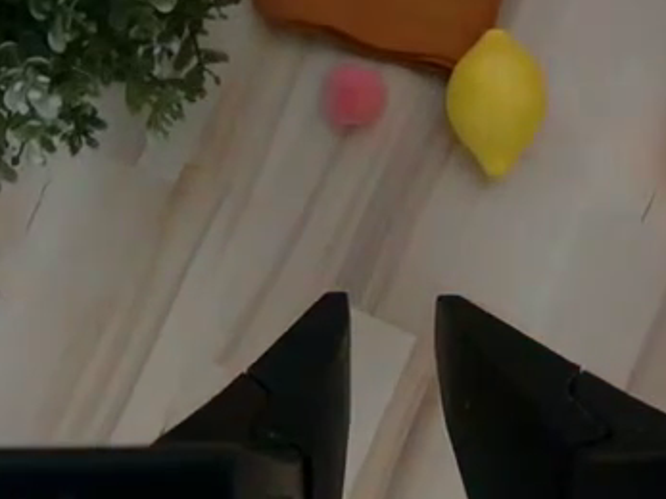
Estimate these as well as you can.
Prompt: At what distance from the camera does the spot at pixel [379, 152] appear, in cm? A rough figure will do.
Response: Maybe 30 cm.

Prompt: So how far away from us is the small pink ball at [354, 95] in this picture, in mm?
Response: Estimated at 283 mm.

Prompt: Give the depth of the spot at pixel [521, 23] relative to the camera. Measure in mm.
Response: About 295 mm.

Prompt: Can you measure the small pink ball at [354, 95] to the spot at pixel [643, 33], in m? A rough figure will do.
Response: I'd say 0.14 m.

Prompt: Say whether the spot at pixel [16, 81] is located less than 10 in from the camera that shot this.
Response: yes

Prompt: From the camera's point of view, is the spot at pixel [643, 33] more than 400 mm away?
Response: no

